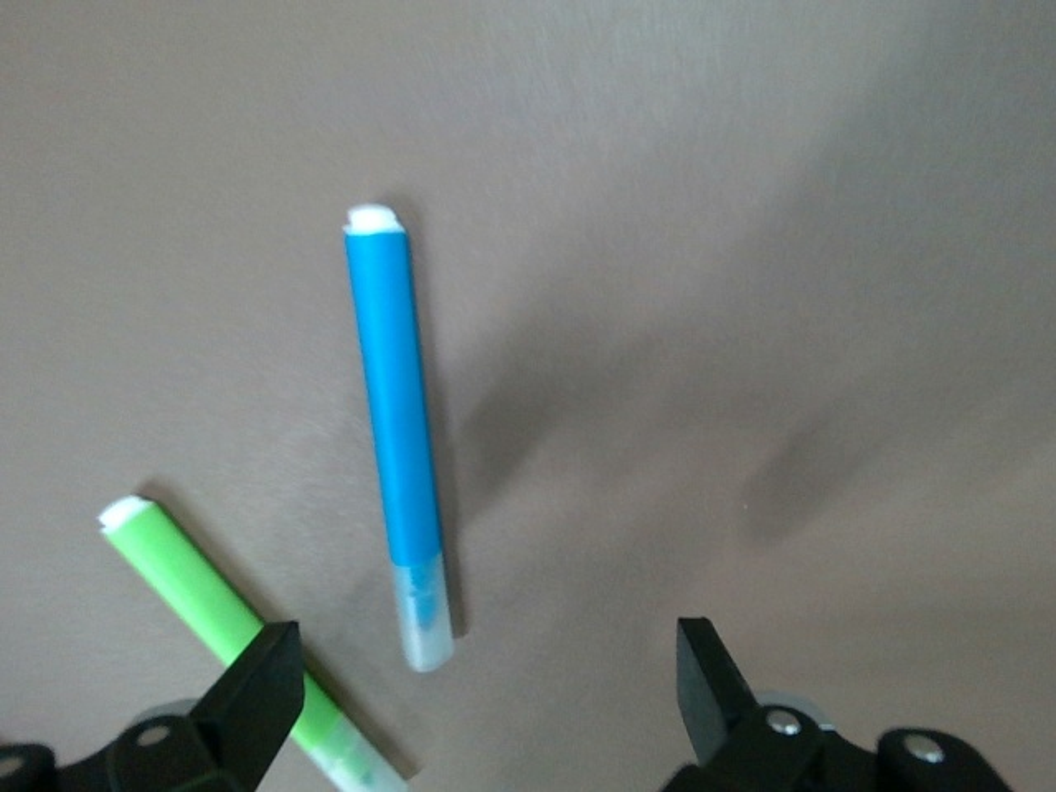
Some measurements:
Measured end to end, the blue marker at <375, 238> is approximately 13 cm.
